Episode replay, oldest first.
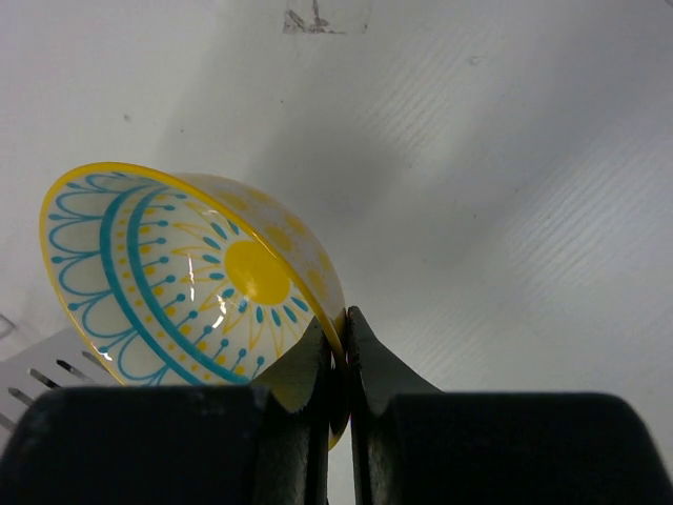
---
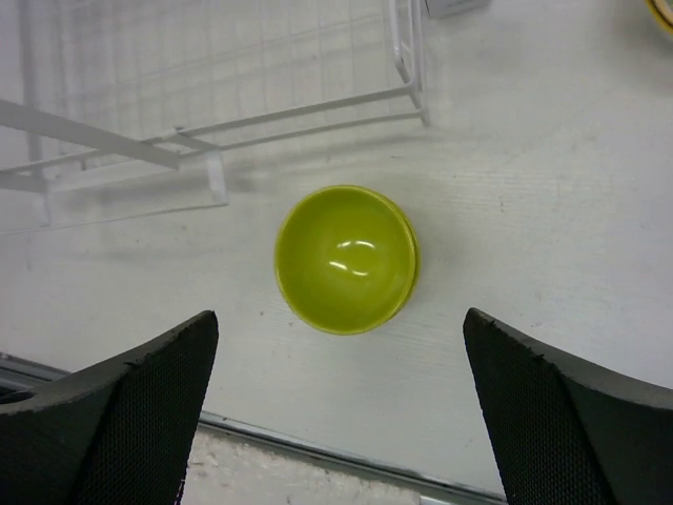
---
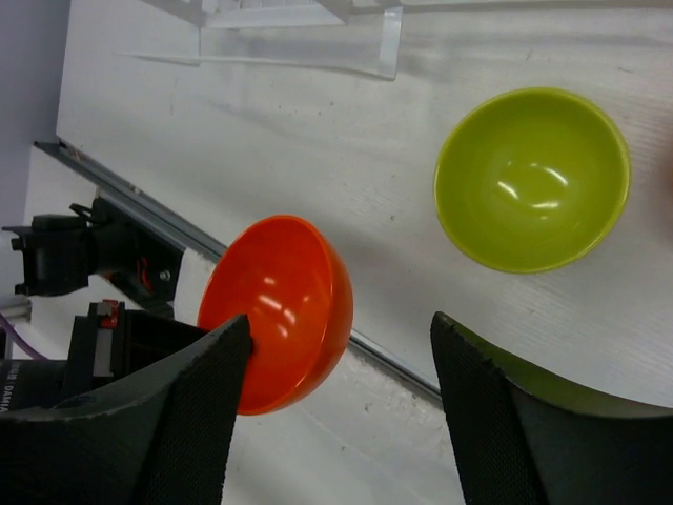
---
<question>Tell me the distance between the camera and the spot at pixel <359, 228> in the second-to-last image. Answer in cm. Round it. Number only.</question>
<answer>34</answer>
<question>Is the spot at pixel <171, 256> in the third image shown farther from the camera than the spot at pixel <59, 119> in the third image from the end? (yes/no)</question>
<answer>Yes</answer>
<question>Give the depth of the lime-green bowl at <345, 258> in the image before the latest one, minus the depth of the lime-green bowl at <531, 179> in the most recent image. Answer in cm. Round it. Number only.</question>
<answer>7</answer>
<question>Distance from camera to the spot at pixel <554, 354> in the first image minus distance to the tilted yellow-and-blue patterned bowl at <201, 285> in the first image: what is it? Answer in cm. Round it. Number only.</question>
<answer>4</answer>
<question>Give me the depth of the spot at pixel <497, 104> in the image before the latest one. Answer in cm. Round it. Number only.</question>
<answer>33</answer>
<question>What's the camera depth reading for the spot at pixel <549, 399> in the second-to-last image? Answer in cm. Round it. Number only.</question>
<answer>9</answer>
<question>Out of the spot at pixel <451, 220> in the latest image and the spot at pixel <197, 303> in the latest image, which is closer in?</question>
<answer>spot at pixel <451, 220> in the latest image</answer>
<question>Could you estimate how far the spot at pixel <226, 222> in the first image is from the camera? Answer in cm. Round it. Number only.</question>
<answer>17</answer>
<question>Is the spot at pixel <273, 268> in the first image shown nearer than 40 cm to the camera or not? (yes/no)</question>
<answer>Yes</answer>
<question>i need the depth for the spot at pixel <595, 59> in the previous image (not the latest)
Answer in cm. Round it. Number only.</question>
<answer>31</answer>
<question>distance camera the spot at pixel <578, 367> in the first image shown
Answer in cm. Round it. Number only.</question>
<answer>22</answer>
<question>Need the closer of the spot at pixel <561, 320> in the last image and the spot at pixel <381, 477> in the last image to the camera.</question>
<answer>spot at pixel <561, 320> in the last image</answer>
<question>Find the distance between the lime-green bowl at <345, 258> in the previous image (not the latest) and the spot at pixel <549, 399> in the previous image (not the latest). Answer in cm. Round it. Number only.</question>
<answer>27</answer>
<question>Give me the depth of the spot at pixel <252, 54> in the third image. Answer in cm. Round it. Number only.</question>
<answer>42</answer>
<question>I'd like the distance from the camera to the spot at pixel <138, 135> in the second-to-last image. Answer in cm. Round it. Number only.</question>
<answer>44</answer>
